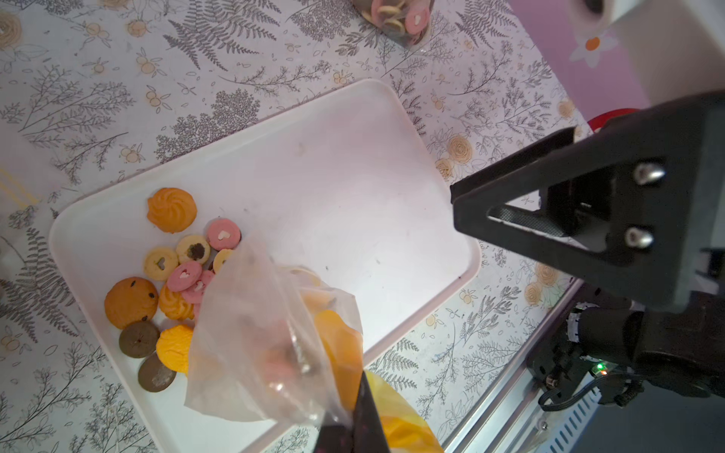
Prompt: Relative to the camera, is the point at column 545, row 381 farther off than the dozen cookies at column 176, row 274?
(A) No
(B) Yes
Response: (B)

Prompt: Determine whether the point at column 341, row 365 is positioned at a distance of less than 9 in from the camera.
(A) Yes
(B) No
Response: (A)

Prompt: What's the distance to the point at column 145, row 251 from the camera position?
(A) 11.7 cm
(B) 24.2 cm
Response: (B)

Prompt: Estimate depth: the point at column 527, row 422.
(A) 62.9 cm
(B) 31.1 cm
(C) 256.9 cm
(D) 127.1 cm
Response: (B)

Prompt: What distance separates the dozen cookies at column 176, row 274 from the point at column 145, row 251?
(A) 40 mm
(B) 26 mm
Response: (A)

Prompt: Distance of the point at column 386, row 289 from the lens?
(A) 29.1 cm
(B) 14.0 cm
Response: (A)

